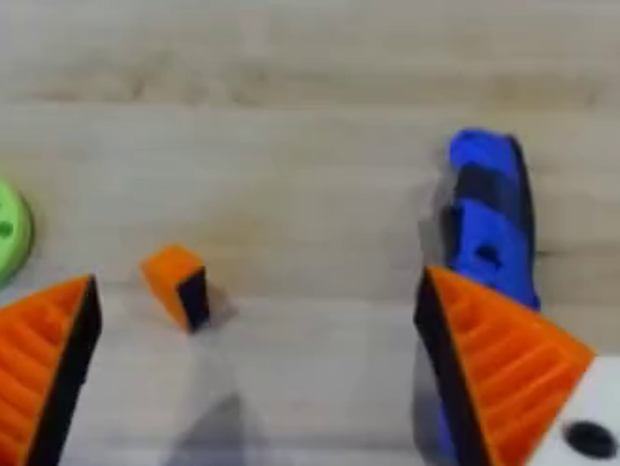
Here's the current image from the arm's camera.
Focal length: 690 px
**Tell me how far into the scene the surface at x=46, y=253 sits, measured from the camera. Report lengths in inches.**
approx. 16.3 inches

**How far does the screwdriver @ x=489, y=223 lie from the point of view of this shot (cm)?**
approx. 40.7 centimetres

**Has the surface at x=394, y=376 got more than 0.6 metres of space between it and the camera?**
no

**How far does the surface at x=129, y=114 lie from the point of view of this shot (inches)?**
approx. 18.1 inches

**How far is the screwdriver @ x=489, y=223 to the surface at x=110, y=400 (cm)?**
approx. 23.9 centimetres

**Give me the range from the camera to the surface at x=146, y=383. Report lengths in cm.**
approx. 38.7 centimetres

